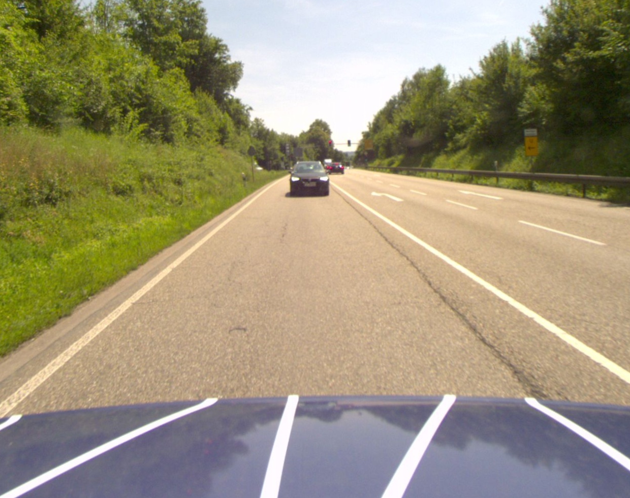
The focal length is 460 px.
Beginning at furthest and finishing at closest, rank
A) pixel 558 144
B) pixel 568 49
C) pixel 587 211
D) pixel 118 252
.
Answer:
pixel 558 144
pixel 568 49
pixel 587 211
pixel 118 252

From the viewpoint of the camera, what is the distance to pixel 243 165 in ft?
123

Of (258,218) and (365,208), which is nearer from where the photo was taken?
(258,218)

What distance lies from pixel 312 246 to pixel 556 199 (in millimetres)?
11923

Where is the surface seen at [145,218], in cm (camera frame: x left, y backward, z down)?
(458, -1232, -84)

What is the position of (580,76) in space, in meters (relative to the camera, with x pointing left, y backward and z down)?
(-12.20, -20.80, -7.97)

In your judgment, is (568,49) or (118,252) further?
(568,49)

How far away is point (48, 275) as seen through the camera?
6.67m

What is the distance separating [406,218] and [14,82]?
1024cm

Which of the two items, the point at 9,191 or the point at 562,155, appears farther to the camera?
the point at 562,155

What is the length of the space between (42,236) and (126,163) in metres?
6.19

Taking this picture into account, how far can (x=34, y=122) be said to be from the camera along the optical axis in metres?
11.8

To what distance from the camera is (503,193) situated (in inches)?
804

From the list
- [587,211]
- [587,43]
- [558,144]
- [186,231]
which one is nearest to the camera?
[186,231]

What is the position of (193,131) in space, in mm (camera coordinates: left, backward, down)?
(7366, -26867, -7073)

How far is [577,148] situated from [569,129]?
94.4 inches

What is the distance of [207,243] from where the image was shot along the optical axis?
967 cm

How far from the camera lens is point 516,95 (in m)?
31.1

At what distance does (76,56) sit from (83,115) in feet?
8.84

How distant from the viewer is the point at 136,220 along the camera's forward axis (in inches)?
463

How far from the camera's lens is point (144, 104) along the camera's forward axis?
769 inches

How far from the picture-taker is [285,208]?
1612 centimetres

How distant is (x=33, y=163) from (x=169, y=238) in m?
3.08
